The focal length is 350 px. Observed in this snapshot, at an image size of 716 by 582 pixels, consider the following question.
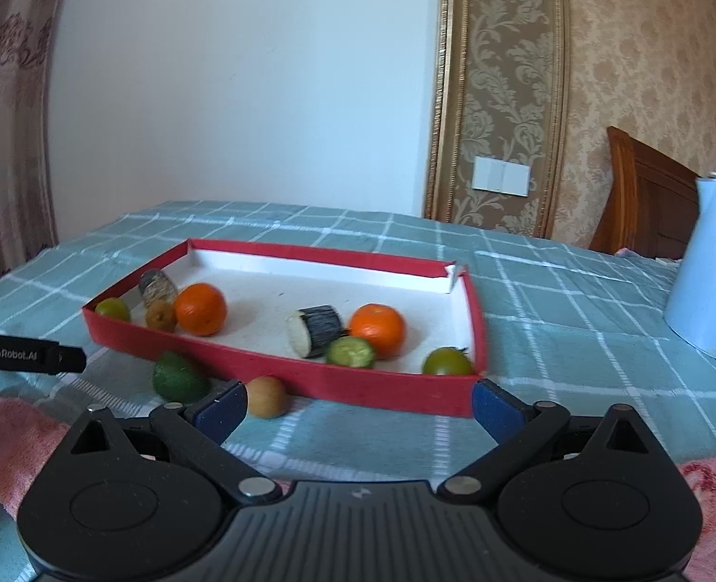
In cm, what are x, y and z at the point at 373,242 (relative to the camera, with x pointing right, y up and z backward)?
(2.3, 7.1, -51.2)

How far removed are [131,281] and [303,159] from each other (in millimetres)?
682

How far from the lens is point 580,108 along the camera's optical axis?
0.814 m

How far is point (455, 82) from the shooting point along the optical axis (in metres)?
0.729

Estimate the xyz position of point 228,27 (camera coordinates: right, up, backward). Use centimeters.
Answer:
(-34.6, 70.9, -69.6)

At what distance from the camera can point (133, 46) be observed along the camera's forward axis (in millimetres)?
666

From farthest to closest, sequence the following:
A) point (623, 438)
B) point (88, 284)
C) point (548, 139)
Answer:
point (548, 139) → point (88, 284) → point (623, 438)

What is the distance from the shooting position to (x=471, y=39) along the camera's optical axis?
27.01 inches

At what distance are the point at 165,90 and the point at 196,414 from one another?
39.75 inches

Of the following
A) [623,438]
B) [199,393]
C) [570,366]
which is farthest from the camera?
[570,366]

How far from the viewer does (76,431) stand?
6.1 cm

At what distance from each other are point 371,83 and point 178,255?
2.325ft

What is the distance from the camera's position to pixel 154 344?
0.214 metres

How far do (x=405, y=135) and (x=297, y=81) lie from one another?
321 millimetres

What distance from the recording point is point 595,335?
303mm

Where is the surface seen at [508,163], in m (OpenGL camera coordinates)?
(0.400, 0.342, -0.831)

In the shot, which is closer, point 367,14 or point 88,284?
point 88,284

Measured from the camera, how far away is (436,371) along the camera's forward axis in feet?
0.681

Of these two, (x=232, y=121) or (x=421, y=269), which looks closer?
(x=421, y=269)

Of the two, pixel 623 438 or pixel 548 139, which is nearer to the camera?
pixel 623 438

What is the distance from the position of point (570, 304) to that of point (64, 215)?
4.370ft

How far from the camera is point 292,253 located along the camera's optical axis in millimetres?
371

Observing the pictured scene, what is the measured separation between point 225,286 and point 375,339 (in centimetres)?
18.1
